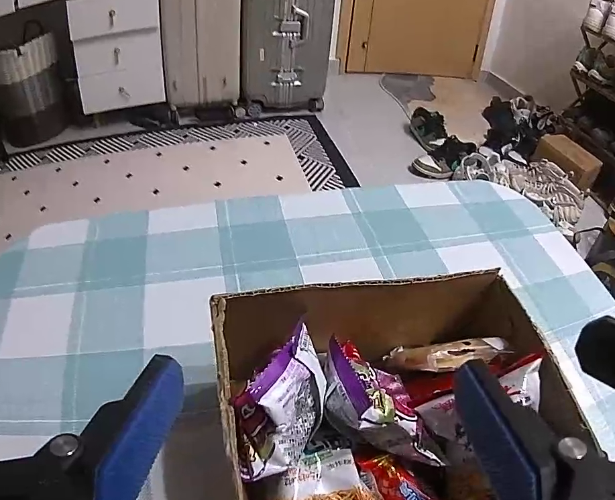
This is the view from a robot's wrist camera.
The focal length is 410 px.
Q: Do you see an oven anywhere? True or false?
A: False.
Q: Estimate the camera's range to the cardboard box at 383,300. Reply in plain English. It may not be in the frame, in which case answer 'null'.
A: The camera sees the cardboard box at 383,300 at a depth of 0.26 m.
